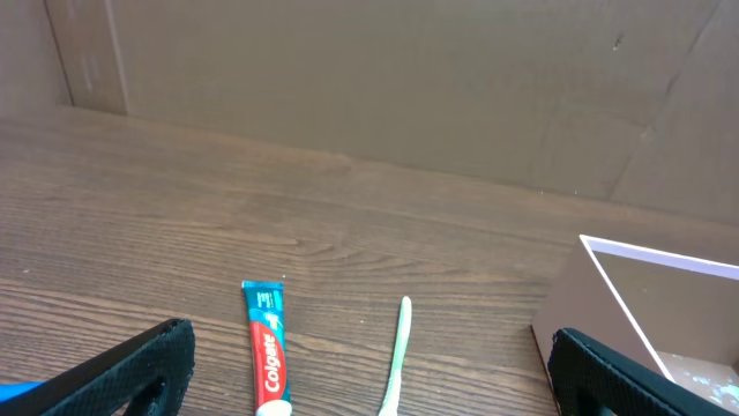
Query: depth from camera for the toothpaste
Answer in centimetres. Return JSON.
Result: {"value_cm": 25.9}
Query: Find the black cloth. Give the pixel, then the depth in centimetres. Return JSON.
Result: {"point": null, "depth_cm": null}
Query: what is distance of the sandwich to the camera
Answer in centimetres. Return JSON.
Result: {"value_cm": null}
